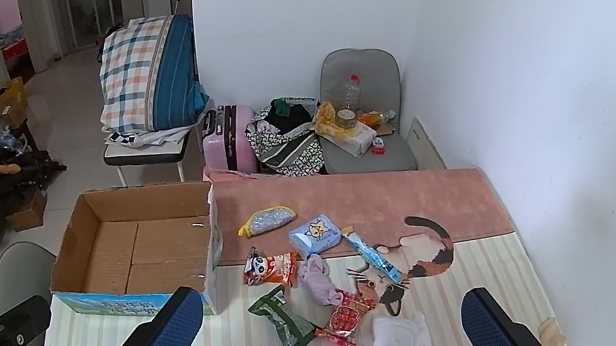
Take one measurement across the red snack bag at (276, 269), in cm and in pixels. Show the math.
Real size ≈ 10.2 cm
Edges: (245, 265), (296, 272)
Size in pixels = √((296 - 245)² + (272 - 265)²) = 51 px
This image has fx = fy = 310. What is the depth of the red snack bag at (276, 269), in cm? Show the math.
Depth = focal length × real size / size in pixels = 310 × 10.2 / 51 = 62.0 cm
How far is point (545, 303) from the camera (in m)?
0.615
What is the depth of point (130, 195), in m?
0.580
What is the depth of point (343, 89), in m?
1.352
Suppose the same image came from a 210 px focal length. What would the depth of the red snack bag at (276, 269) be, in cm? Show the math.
Depth = focal length × real size / size in pixels = 210 × 10.2 / 51 = 42.0 cm
